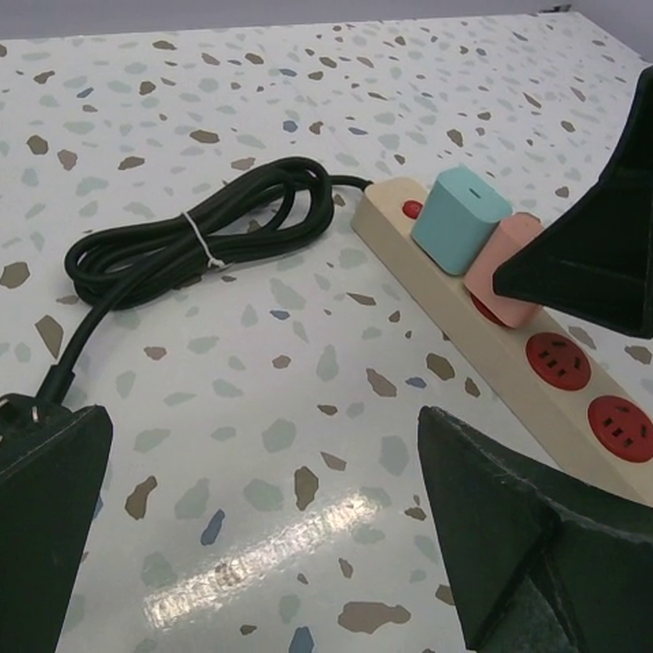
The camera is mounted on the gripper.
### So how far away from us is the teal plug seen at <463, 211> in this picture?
0.278 m from the camera.

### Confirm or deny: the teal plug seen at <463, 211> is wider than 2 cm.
yes

